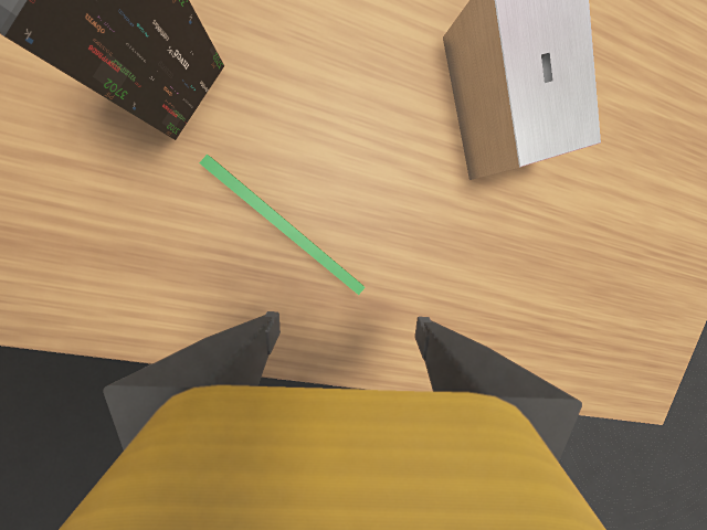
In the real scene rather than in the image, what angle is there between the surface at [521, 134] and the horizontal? 1°
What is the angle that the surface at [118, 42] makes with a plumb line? 0°
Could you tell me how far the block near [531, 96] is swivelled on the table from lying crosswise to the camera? 74°
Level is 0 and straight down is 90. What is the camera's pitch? 77°
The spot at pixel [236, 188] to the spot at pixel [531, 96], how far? 20.0 cm
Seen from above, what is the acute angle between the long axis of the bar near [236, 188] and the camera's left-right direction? 42°
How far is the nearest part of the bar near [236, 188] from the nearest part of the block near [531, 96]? 12.6 cm
